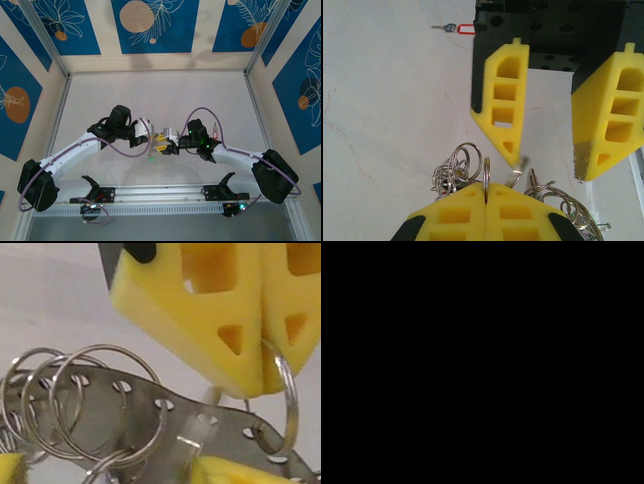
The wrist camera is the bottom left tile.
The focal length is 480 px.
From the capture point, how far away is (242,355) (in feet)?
0.30

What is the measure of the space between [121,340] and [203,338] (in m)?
0.26

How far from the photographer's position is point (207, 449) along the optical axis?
4.45 inches

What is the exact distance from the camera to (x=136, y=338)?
0.35 meters

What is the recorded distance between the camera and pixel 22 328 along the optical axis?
0.34 meters

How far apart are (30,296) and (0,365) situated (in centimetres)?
7.4

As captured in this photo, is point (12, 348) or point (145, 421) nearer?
point (145, 421)

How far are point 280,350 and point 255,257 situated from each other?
0.02 m

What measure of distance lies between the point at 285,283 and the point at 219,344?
0.055 ft

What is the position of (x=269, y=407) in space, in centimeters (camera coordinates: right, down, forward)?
(6.9, 2.7, 32.0)

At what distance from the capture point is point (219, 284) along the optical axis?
94 millimetres

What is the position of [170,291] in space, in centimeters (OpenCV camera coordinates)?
(0.2, -1.3, 8.6)

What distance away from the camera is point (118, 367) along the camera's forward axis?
0.33 meters

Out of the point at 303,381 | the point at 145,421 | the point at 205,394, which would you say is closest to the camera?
the point at 145,421

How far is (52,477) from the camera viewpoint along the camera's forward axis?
266 millimetres

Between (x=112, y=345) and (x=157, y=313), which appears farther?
(x=112, y=345)

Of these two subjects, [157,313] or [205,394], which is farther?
[205,394]

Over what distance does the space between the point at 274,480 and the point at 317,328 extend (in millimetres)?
30

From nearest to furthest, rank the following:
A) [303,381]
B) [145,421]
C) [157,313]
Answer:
[157,313] → [145,421] → [303,381]

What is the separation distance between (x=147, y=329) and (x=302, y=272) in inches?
1.32

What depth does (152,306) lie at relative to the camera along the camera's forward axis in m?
0.09

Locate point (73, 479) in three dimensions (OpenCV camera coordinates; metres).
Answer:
(-0.048, 0.064, 0.266)

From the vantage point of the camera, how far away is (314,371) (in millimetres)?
347
